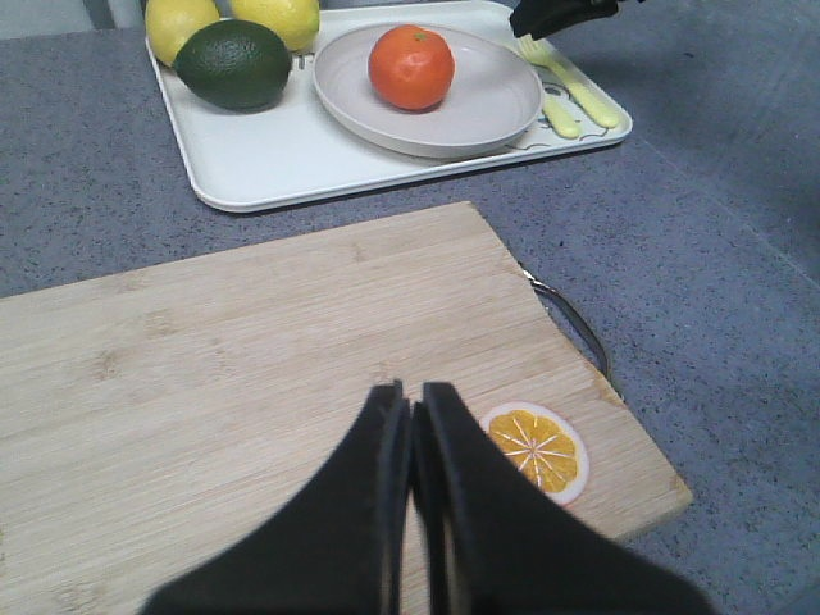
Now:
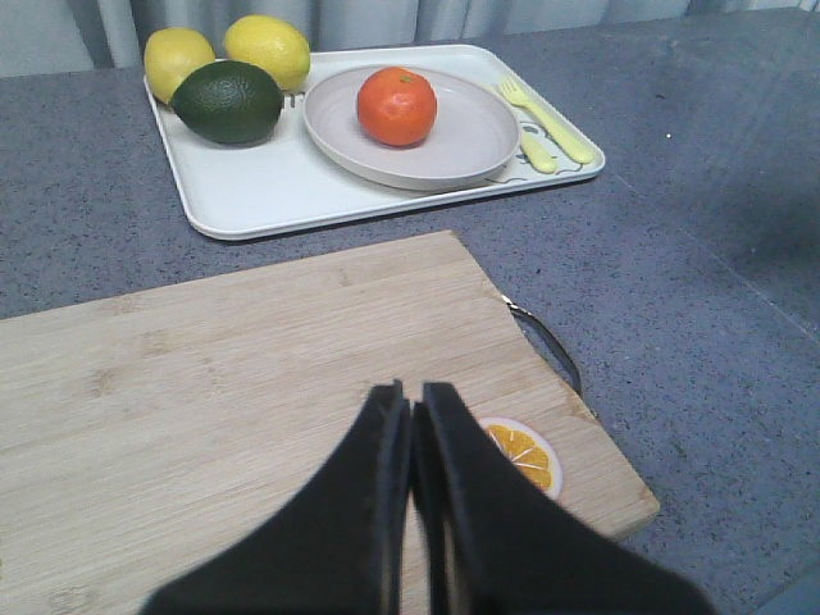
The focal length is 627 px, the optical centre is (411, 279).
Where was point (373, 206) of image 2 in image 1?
[387, 176]
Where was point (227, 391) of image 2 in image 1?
[237, 374]
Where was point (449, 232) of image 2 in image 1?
[467, 203]
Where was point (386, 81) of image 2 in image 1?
[400, 40]
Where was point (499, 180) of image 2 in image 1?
[519, 146]
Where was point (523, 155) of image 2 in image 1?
[545, 119]
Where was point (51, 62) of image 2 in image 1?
[49, 22]
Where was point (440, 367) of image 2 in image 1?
[459, 347]
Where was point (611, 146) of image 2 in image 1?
[638, 109]
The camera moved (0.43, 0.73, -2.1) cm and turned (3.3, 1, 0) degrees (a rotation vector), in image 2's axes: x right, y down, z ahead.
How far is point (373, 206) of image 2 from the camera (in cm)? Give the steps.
Same point in image 1: (387, 176)
Lens distortion: small
Without the rotation = (387, 176) rotated by (-3.3, -1, 0) degrees = (376, 213)
Parallax in y = 213 − 206 = 7 px, too small to triangulate
Depth ≈ 48.6 cm
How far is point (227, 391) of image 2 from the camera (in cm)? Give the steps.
Same point in image 1: (237, 374)
Lens distortion: small
Without the rotation = (237, 374) rotated by (-3.3, -1, 0) degrees = (223, 412)
Parallax in y = 412 − 391 = 21 px
Pixels from centre = 412 − 279 = 133 px
Depth = (focal length × move down − pixels from centre × move ahead) / parallax = (627 × 0.73 − 133 × (-2.1)) / 21 = (457.71 − (-279.3)) / 21 = 737.01 / 21 = 35.1 cm
